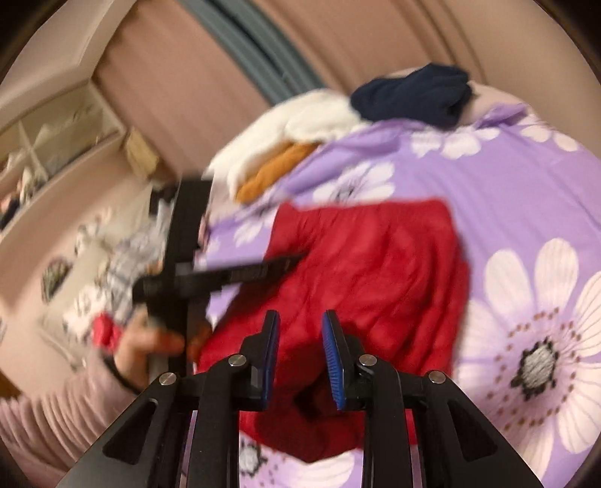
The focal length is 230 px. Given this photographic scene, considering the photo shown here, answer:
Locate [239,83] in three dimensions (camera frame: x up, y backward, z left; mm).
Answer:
(1085, -1105, 370)

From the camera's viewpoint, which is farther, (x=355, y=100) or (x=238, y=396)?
(x=355, y=100)

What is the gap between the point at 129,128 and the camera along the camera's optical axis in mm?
1349

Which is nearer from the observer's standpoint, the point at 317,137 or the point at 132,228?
the point at 317,137

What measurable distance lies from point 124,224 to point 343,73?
5.374 feet

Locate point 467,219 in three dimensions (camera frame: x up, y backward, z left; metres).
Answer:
(0.050, -0.237, -0.214)

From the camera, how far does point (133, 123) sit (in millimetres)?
1328

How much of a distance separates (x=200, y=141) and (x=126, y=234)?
84.0cm

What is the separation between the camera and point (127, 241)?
3.537 feet

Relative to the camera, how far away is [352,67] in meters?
0.92

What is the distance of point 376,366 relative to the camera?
74 millimetres

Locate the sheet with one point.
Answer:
[526, 195]

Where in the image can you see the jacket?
(375,262)

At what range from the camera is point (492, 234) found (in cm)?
20.0

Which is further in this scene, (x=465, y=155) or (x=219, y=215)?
(x=219, y=215)

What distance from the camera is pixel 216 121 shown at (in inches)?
51.59

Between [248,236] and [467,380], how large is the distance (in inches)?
24.53

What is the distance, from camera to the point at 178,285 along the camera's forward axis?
6.46 inches

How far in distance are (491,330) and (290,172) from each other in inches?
24.26
